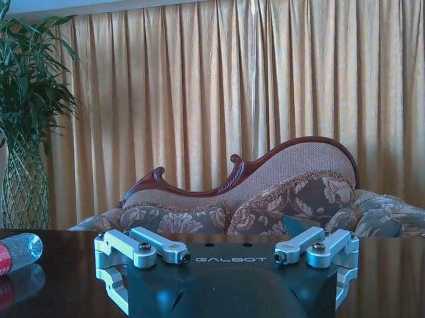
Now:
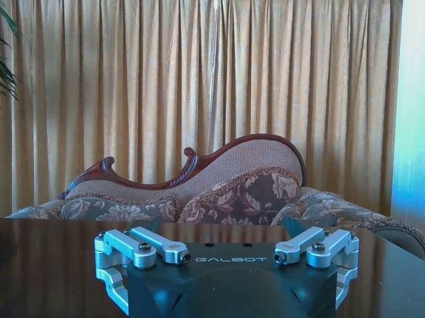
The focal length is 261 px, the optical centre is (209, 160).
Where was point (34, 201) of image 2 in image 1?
[95, 210]
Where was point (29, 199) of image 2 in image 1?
[91, 209]
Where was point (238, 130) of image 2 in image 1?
[282, 133]
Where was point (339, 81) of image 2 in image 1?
[391, 74]
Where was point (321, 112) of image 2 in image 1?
[372, 109]
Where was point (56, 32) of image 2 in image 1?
[106, 54]
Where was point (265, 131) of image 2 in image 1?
[311, 133]
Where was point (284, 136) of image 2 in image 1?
[332, 137]
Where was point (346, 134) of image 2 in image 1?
[404, 130]
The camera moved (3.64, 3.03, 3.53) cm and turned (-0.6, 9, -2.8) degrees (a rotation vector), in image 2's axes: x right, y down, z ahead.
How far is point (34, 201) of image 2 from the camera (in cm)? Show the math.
In image 1: (95, 210)
Lens distortion: small
Corrected for the turn = (95, 210) rotated by (0.6, -9, 2.8) degrees = (40, 204)
Parallax in x = 40 - 34 = 6 px, too small to triangulate
Depth by eye ~ 233.5 cm
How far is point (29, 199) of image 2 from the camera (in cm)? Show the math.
In image 1: (91, 209)
Lens distortion: small
Corrected for the turn = (91, 209) rotated by (0.6, -9, 2.8) degrees = (35, 203)
Parallax in x = 35 - 29 = 6 px, too small to triangulate
Depth by eye ~ 234.7 cm
